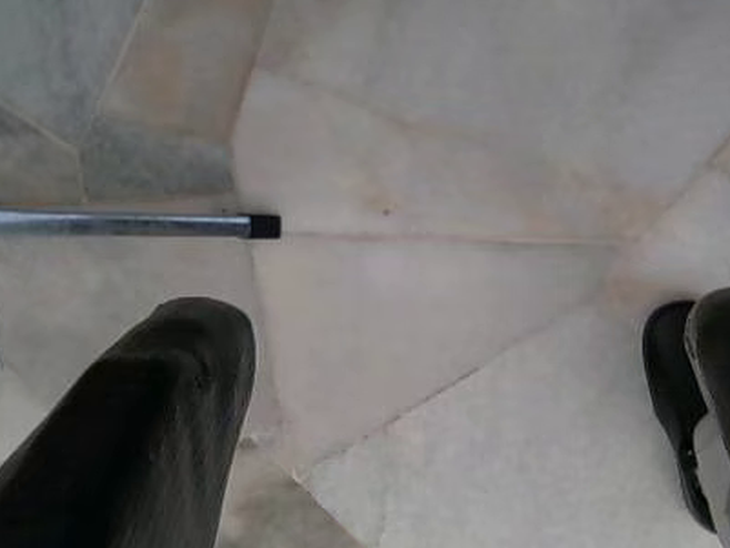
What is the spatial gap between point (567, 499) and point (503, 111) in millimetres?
348

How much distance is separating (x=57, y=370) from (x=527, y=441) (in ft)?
1.618

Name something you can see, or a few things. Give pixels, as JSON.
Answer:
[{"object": "thin metal rod", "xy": [62, 224]}]

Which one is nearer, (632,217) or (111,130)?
(632,217)

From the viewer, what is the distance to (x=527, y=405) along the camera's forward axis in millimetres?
645

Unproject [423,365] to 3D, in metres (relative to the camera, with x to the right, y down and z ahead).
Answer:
(0.054, 0.084, 0.673)

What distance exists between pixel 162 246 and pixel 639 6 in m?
0.492

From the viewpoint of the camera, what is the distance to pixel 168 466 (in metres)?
0.071

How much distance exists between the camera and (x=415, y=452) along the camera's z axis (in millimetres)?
679

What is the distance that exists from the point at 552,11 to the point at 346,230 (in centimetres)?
26.3

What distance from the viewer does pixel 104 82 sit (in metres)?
0.754

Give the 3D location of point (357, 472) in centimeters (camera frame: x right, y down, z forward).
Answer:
(-0.6, 18.8, 69.8)

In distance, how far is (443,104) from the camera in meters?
0.653

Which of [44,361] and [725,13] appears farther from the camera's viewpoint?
[44,361]

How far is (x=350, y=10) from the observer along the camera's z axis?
0.673 metres

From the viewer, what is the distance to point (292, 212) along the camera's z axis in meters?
0.703

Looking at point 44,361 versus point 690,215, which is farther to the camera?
point 44,361

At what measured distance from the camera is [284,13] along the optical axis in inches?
27.24
